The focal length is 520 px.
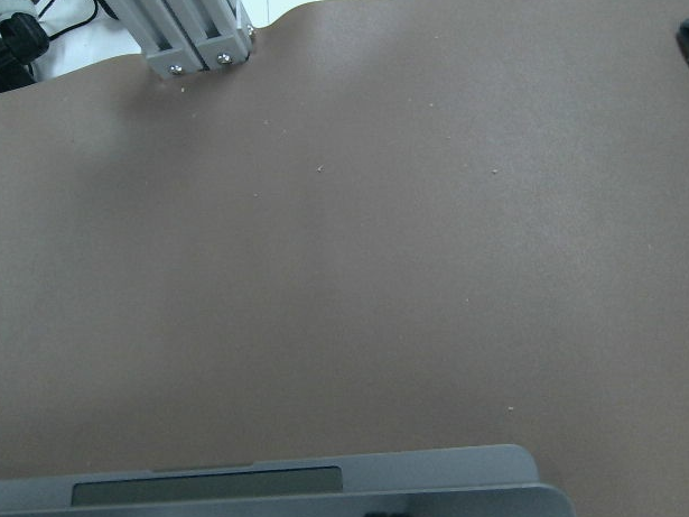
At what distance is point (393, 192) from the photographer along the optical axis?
0.290 metres

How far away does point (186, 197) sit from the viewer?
1.041ft

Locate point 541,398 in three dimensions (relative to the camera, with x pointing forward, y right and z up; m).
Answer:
(0.236, 0.090, -0.064)

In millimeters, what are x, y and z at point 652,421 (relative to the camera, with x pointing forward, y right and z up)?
(224, 134, -71)

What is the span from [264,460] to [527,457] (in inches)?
4.77

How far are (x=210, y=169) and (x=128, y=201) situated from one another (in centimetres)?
5.6

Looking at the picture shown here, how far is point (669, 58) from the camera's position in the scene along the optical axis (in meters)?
0.285

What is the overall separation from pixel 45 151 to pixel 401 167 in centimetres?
24.7

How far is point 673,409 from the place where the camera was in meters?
0.224

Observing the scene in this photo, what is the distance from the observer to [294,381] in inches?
10.33

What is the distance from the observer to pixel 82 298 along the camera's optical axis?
1.006 ft

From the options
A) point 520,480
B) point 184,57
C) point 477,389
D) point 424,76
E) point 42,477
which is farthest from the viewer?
point 184,57

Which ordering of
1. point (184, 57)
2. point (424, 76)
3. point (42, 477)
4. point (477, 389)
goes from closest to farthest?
point (477, 389), point (42, 477), point (424, 76), point (184, 57)

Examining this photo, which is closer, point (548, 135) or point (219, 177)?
point (548, 135)

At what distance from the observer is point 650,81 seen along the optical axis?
0.282m

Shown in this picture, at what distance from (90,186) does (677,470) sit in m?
0.354

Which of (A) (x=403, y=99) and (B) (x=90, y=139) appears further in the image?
(B) (x=90, y=139)

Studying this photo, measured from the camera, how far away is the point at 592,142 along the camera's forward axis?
27.6 centimetres

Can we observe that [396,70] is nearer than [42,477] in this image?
No

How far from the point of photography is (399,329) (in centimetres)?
26.1

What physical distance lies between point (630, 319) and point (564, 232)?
51mm

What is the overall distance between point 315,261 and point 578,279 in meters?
0.134

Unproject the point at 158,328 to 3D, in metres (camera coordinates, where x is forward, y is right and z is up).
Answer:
(0.289, -0.104, -0.039)
